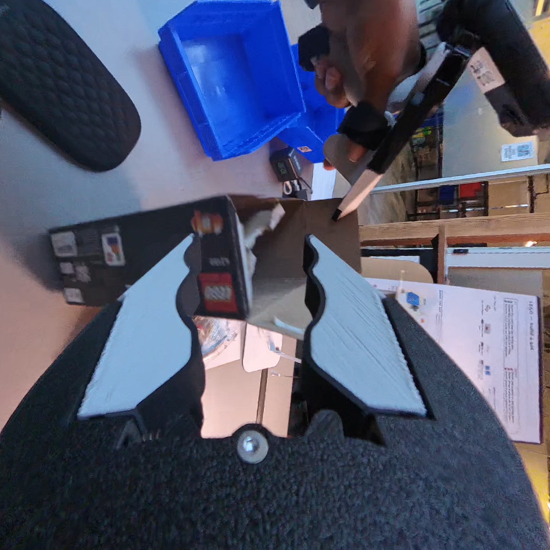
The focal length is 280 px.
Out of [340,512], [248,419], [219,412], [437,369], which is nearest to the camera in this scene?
[340,512]

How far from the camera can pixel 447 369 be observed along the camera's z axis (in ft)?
0.246

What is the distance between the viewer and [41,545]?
0.129ft

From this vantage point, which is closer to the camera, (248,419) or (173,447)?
(173,447)

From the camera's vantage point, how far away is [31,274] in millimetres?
301

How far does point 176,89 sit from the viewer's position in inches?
18.23

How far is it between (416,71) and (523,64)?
6.7cm

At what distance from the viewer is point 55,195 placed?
12.49 inches

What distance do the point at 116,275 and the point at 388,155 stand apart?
267mm

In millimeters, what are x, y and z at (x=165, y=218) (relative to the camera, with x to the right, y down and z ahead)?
(-88, -45, 215)

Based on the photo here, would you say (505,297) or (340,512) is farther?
(505,297)

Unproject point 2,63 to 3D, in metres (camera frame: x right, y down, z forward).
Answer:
(-0.277, -0.214, 0.258)

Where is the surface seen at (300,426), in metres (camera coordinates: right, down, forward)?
(0.193, 1.291, 2.480)

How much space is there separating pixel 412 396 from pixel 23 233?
15.49 inches

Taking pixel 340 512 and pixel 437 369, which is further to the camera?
pixel 437 369

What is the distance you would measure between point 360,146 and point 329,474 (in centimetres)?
25.3

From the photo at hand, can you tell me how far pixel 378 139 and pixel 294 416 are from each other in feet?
8.296

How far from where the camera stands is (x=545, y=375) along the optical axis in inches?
195.53

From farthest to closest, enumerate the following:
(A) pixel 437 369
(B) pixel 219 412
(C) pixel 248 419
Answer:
(C) pixel 248 419, (B) pixel 219 412, (A) pixel 437 369

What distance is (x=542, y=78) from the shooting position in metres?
0.207

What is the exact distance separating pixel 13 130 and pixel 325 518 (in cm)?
42.4

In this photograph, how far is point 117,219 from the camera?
0.240 meters

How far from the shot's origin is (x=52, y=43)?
292 millimetres
